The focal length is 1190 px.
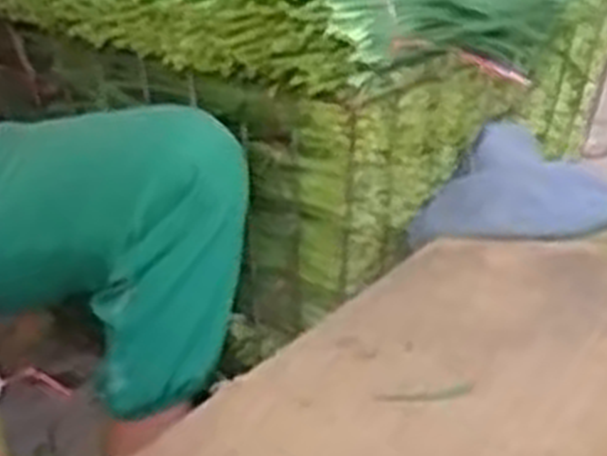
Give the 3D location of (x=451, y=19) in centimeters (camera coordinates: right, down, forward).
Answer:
(15.6, -21.8, 126.7)

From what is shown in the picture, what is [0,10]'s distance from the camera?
146.5cm

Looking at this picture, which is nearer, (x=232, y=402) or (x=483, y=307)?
(x=232, y=402)

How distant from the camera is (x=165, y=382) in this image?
48.77 inches

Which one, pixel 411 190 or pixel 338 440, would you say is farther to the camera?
pixel 411 190

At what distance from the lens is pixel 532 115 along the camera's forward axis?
147.7cm

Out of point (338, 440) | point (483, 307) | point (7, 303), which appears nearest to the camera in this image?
point (338, 440)

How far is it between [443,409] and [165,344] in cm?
36.6

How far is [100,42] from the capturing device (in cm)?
133.8

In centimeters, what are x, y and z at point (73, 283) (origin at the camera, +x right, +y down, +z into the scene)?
(-23.3, 5.8, 124.4)

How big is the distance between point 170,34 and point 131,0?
6.3cm

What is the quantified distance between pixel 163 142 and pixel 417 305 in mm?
282

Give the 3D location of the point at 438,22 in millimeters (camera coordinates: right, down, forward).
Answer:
(141, -212, 1255)

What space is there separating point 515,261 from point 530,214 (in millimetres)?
77

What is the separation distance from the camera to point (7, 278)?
124.3cm

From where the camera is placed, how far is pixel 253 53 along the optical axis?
3.962 feet

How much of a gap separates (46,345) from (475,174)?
2.478ft

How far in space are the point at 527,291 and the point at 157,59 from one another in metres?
0.48

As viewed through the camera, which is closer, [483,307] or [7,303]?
[483,307]

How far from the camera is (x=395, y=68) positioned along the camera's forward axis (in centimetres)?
122.1

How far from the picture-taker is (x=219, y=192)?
1.17m

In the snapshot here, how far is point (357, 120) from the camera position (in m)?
1.19

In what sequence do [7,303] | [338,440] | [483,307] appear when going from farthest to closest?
[7,303], [483,307], [338,440]
